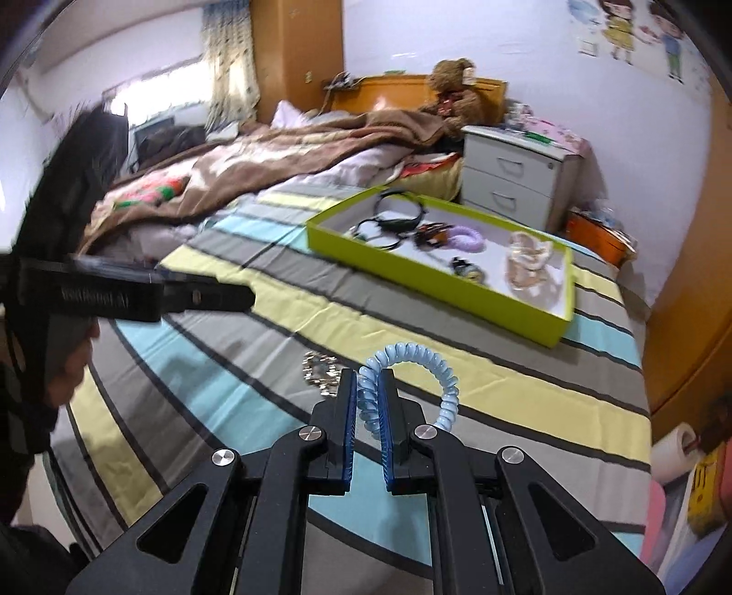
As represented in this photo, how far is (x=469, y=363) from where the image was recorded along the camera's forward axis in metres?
0.195

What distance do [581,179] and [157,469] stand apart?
152.9 cm

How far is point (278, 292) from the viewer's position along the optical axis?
10.24 inches

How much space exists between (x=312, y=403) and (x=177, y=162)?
1.976m

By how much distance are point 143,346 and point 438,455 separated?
26.9cm

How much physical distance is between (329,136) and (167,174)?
90.9cm

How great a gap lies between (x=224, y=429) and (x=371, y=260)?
0.629ft

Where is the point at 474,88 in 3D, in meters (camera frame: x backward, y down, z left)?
(-1.011, -1.096, -0.554)

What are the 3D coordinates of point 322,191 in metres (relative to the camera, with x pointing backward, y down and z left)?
(-0.462, -0.203, 0.073)

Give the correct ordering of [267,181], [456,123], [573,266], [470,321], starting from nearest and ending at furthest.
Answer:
[470,321]
[573,266]
[267,181]
[456,123]

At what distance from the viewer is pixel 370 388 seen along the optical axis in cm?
12.5

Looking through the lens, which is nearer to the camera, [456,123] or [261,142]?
[456,123]

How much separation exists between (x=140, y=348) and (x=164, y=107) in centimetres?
285.9

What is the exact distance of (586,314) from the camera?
22.6 cm

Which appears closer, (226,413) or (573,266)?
(226,413)

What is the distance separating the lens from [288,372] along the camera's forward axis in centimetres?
19.4

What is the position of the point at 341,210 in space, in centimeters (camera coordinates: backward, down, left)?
(-33.9, -12.1, 2.8)

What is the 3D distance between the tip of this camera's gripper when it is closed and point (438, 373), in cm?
3.7

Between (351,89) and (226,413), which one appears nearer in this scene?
(226,413)

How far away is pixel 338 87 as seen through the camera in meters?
1.653

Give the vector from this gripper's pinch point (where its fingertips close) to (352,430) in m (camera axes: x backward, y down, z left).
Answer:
(0.045, 0.003, 0.005)

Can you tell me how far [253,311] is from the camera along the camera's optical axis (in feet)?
0.790

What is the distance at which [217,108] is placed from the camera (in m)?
1.872

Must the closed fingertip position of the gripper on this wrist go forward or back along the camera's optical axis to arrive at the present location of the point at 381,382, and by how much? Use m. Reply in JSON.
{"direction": "back", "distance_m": 0.021}

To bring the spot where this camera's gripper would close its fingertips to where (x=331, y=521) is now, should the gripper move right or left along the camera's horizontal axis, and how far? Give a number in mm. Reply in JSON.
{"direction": "left", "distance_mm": 19}

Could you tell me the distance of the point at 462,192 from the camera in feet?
3.356

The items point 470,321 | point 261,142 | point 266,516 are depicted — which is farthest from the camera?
point 261,142
